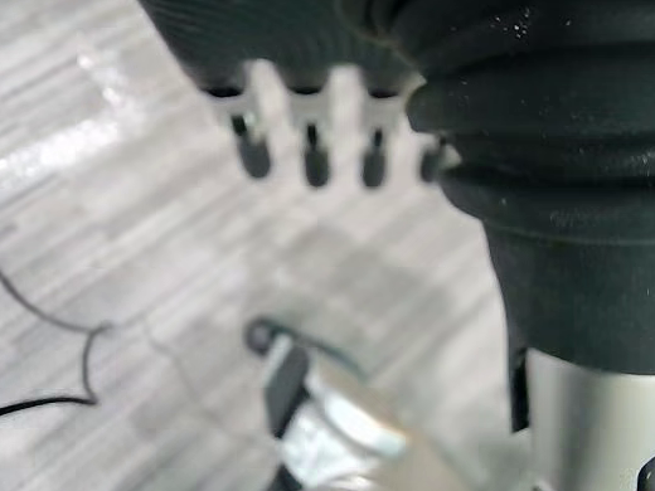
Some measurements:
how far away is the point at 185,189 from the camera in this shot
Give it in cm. around 57.4 cm
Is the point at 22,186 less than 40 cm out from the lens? no
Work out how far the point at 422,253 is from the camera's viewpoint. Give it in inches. around 22.9 in
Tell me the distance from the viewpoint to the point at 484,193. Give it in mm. around 70 mm
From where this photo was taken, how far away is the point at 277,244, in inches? around 22.1 in
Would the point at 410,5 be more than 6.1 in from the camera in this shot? no
